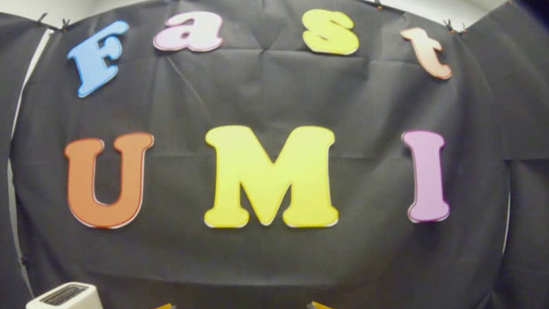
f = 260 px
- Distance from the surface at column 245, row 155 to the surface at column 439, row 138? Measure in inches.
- 24.4 inches.
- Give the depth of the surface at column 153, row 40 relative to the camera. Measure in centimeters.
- 75.4 centimeters.
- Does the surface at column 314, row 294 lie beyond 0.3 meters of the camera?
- Yes.
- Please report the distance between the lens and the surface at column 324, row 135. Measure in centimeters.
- 71.9 centimeters.
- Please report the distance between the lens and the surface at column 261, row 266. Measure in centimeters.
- 59.9 centimeters.
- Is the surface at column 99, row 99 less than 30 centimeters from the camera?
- No.
